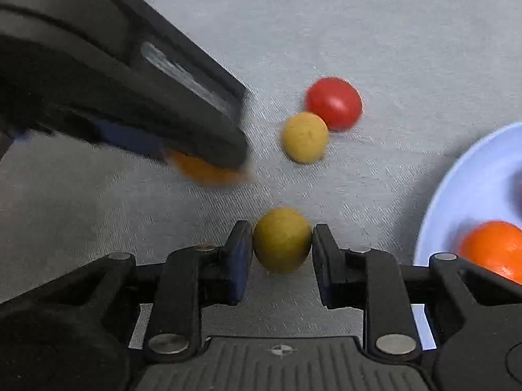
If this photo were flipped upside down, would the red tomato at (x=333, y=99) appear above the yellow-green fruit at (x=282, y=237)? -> no
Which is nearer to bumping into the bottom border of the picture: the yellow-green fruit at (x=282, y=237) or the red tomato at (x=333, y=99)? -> the yellow-green fruit
